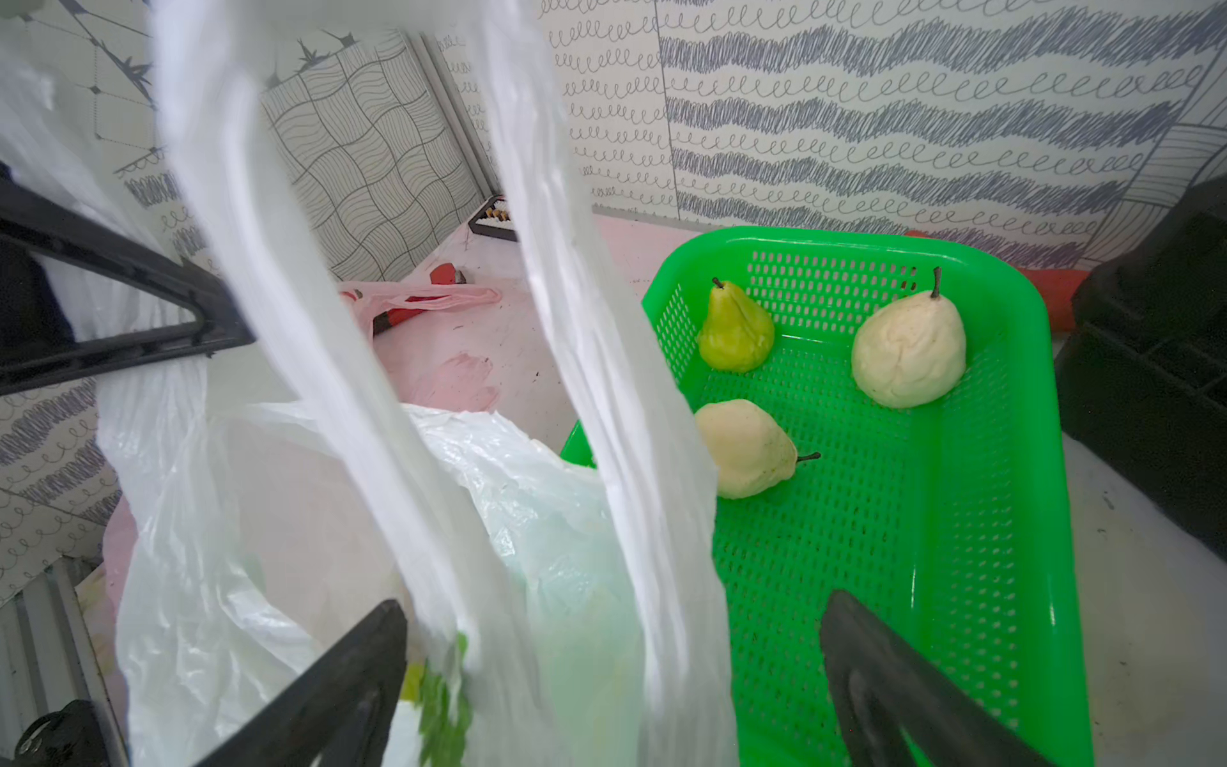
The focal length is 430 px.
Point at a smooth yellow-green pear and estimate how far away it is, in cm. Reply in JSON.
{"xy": [739, 328], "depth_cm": 37.2}
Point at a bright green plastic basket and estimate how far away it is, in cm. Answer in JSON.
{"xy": [926, 515], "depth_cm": 30.0}
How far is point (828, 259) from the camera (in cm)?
36.5
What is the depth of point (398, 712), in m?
0.095
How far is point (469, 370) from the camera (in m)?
0.513
